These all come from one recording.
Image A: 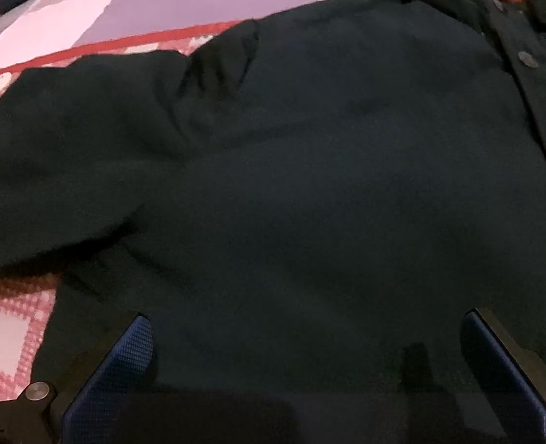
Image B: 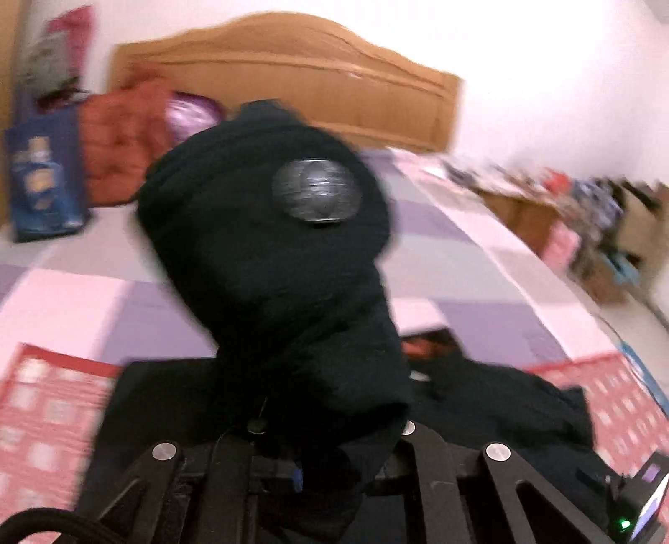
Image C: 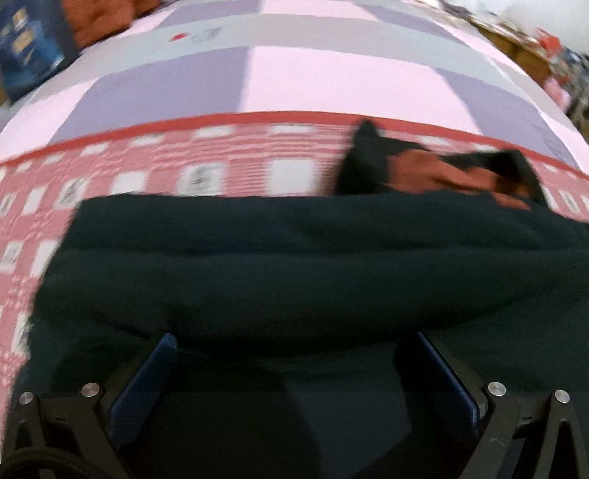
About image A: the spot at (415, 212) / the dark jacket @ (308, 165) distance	0.05 meters
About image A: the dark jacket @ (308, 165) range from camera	0.14 meters
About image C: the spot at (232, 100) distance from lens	0.21 meters
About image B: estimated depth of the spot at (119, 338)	0.29 meters
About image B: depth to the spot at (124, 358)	0.27 meters
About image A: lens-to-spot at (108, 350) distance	0.08 meters
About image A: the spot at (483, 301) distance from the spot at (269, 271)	0.09 meters
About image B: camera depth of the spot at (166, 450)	0.05 meters
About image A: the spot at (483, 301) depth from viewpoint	0.10 meters
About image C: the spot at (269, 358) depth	0.09 meters
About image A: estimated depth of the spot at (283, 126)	0.15 meters
